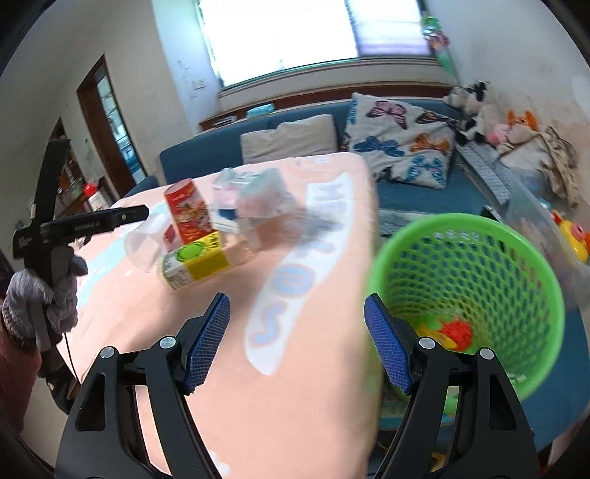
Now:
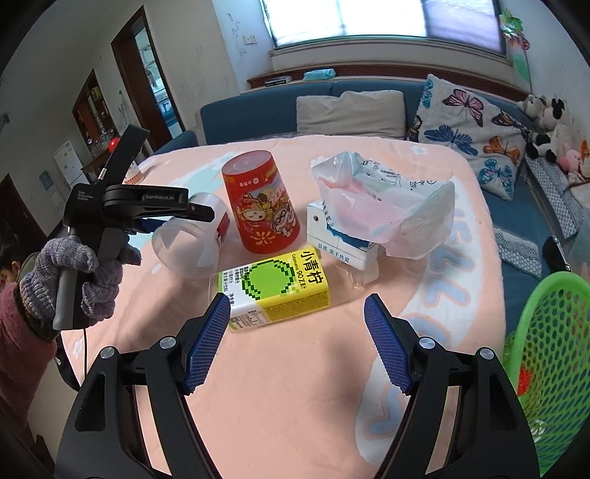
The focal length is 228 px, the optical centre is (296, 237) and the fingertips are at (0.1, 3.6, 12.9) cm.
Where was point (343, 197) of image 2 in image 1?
[224, 195]
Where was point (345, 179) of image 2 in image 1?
[228, 185]
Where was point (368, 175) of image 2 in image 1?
[238, 180]
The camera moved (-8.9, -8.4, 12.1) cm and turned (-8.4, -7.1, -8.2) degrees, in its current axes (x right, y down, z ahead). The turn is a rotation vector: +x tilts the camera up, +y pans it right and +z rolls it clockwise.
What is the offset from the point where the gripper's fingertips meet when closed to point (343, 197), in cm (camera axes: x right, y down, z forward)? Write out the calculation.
Same point in image 1: (224, 195)
Lens distortion: too large to triangulate
Depth ≈ 17.3 cm
Right of the camera = (x - centre x) · depth / focal length = (343 - 296) · 17.3 / 228 = 3.6 cm
Down from the camera = (y - centre y) · depth / focal length = (197 - 237) · 17.3 / 228 = -3.0 cm
Offset = (right, down, depth) - fingertips = (3.6, -3.0, 17.3) - (0.1, 3.6, 12.9) = (3.5, -6.6, 4.4) cm
Would closing now pinch that exact spot? no
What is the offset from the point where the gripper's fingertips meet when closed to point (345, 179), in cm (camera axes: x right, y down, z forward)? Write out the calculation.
Same point in image 1: (228, 185)
Lens distortion: too large to triangulate
Depth ≈ 18.0 cm
Right of the camera ≈ 4.0 cm
Down from the camera ≈ -4.7 cm
Offset = (right, down, depth) - fingertips = (4.0, -4.7, 18.0) - (0.1, 3.6, 12.9) = (3.9, -8.3, 5.1) cm
Would closing now pinch that exact spot? no
